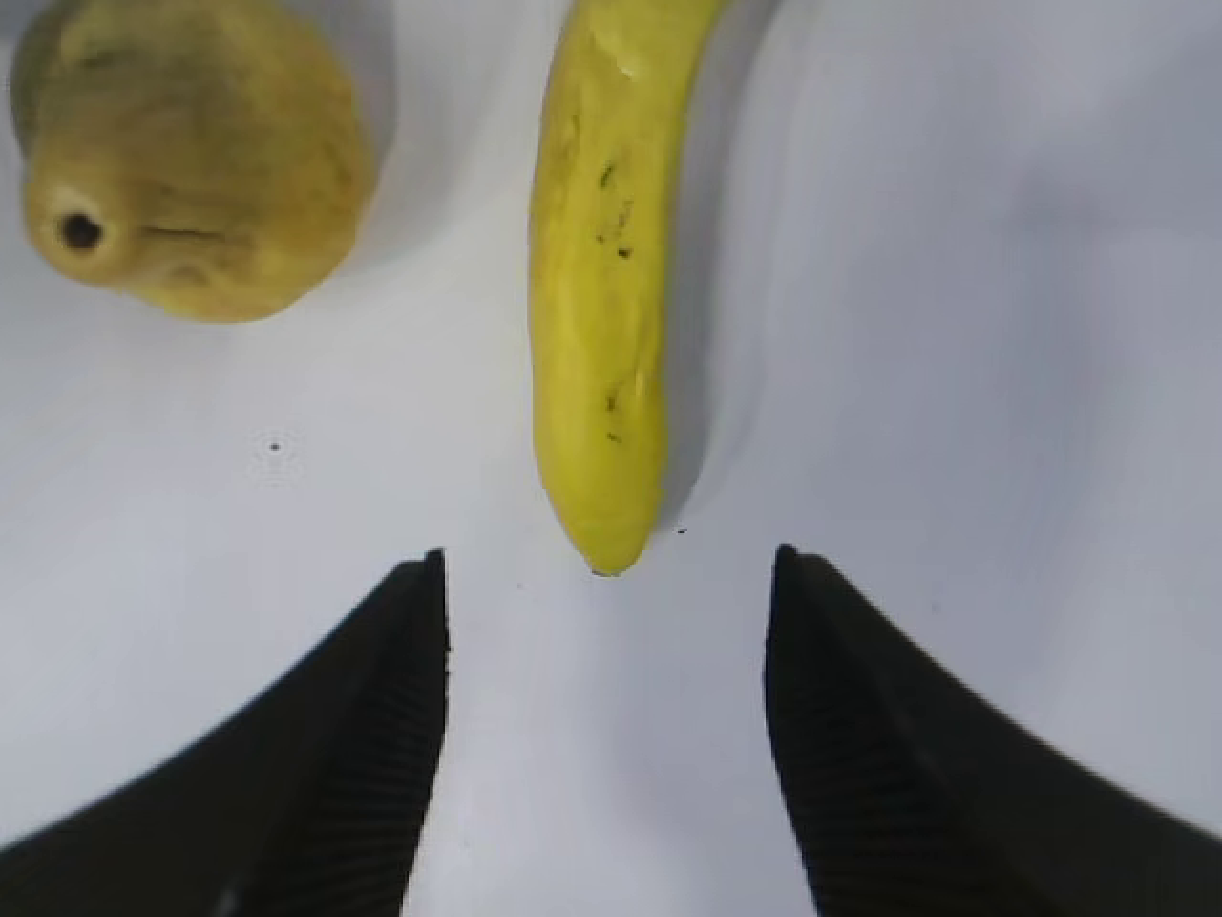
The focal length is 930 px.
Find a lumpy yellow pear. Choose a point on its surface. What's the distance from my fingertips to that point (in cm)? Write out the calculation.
Where the fingertips would meet: pixel (606, 620), depth ≈ 12.1 cm
Lumpy yellow pear: pixel (193, 134), depth ≈ 17.4 cm
Ahead = object depth − fingertip depth = 17.4 − 12.1 = 5.3 cm
Right of the fingertips ≈ -7.7 cm
Down from the fingertips ≈ -7.9 cm
Straight-line distance = √(ahead² + right² + down²) = √(5.3² + (-7.7)² + (-7.9)²) = 12.2 cm
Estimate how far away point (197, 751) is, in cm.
7.7
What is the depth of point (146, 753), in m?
0.270
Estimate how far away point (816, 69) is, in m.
0.256
